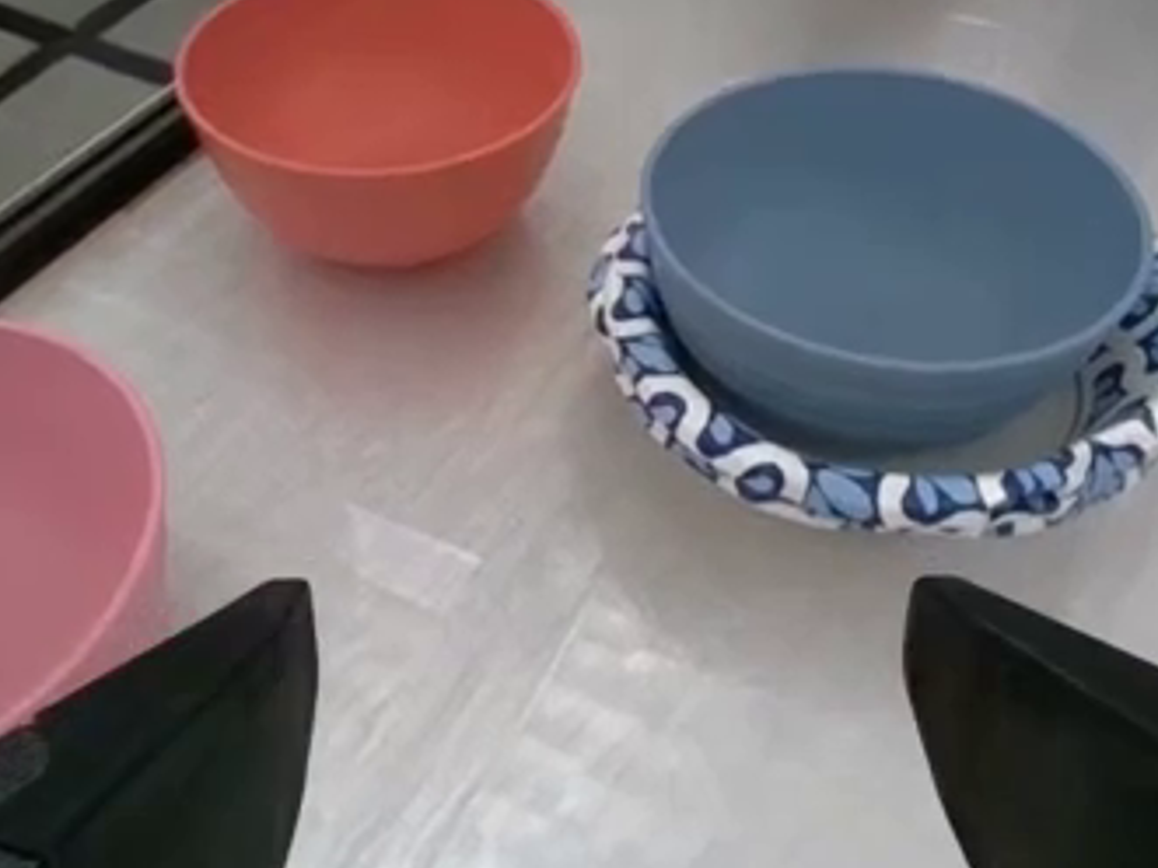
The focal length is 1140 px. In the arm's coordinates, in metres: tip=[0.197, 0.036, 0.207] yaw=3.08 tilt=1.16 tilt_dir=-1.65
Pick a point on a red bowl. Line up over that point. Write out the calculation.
Red bowl: pixel (376, 75)
Where the gripper would land: below the picture
Error right in the picture ≈ -0.062 m
Error up in the picture ≈ 0.392 m
Picture right, in the arm's axes = (cos(yaw), sin(yaw)) = (cos(3.08), sin(3.08)) = (-0.998, 0.062)
Picture up, in the arm's axes = (-sin(yaw), cos(yaw)) = (-0.062, -0.998)
Move = error right × picture right + error up × picture up = -0.062 × (-0.998, 0.062) + 0.392 × (-0.062, -0.998) = (0.038, -0.395) m
New position = tip + move = (0.197, 0.036) + (0.038, -0.395) = (0.235, -0.359) m
Distance to move = √(0.038² + (-0.395)²) = 0.397 m
Lined up already (within 0.02 m)? 0.397 ≥ 0.02, so no
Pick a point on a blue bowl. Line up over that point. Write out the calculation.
Blue bowl: pixel (897, 229)
Where the gripper would land: below the picture
Error right in the picture ≈ 0.138 m
Error up in the picture ≈ 0.288 m
Picture right, in the arm's axes = (cos(yaw), sin(yaw)) = (cos(3.08), sin(3.08)) = (-0.998, 0.062)
Picture up, in the arm's axes = (-sin(yaw), cos(yaw)) = (-0.062, -0.998)
Move = error right × picture right + error up × picture up = 0.138 × (-0.998, 0.062) + 0.288 × (-0.062, -0.998) = (-0.156, -0.279) m
New position = tip + move = (0.197, 0.036) + (-0.156, -0.279) = (0.041, -0.243) m
Distance to move = √((-0.156)² + (-0.279)²) = 0.320 m
Lined up already (within 0.02 m)? 0.320 ≥ 0.02, so no
